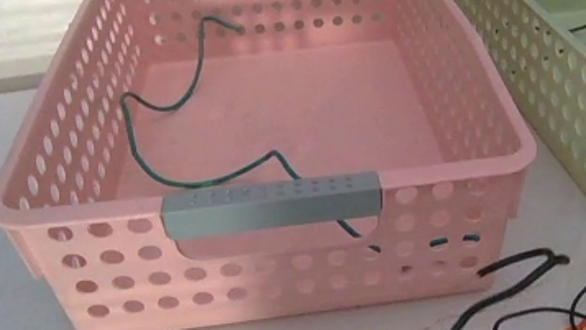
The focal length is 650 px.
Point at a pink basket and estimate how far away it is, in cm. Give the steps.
Position in the image: (94, 281)
Opposite edges: (7, 159), (509, 94)
Apparent size = √((509 - 7)² + (159 - 94)²) = 506 px
True size ≈ 20.8 cm
Depth = focal length × true size / apparent size = 650 × 20.8 / 506 = 26.7 cm
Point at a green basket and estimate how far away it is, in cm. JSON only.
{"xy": [572, 127], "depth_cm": 34.9}
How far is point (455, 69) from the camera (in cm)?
34.9
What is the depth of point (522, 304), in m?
0.30
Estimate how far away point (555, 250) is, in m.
0.33
